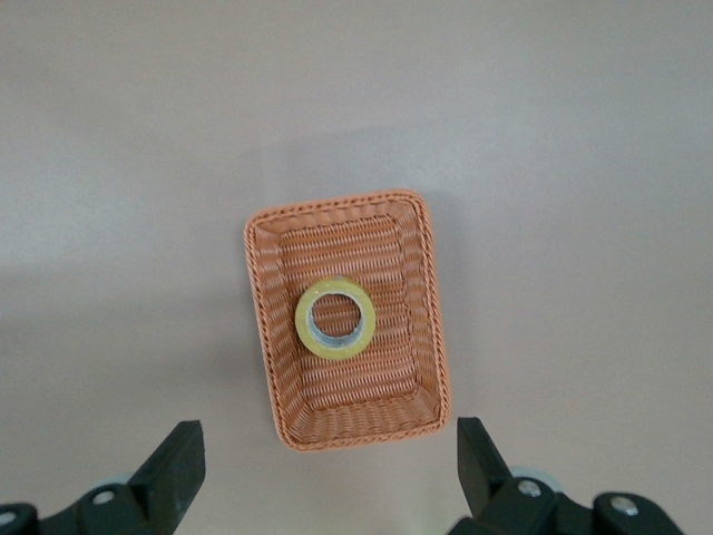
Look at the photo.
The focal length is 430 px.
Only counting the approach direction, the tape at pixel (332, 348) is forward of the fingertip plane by 42.7 centimeters.
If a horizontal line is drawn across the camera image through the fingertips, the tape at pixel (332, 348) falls above it.
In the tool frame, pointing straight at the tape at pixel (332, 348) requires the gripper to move down.
